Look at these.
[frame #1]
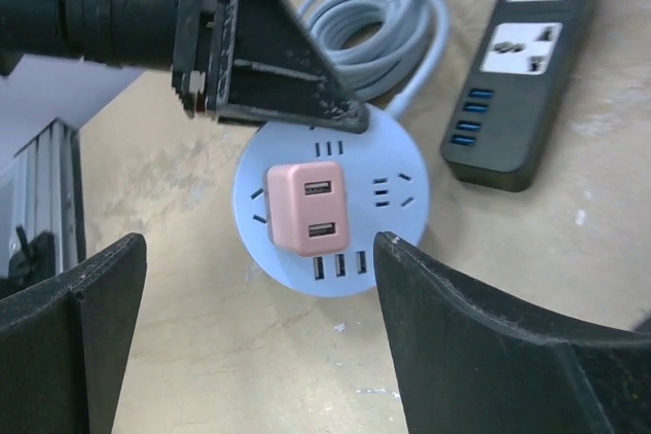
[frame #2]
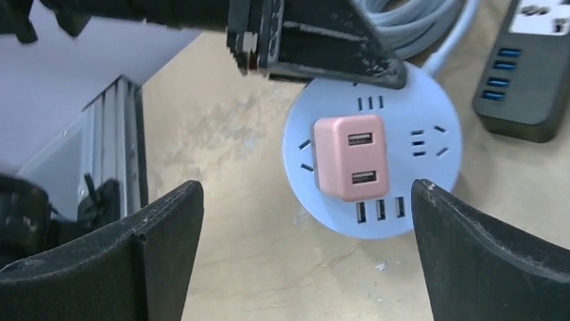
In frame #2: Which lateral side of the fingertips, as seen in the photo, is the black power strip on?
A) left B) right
B) right
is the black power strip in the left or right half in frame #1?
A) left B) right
B) right
